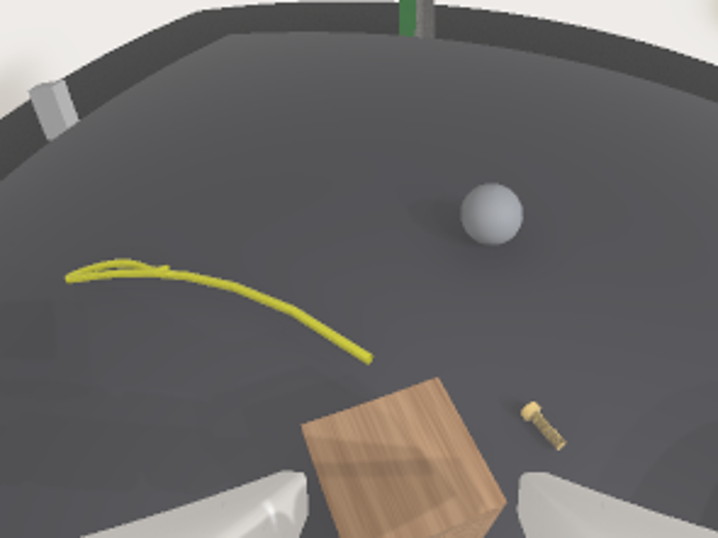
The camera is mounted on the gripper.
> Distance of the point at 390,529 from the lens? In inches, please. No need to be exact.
5in
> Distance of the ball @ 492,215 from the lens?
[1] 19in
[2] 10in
2
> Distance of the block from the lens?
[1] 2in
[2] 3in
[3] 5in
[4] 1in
3
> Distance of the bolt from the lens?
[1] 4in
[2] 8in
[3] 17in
2
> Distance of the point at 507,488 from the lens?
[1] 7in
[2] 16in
1
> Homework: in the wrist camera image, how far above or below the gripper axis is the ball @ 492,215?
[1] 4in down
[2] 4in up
2
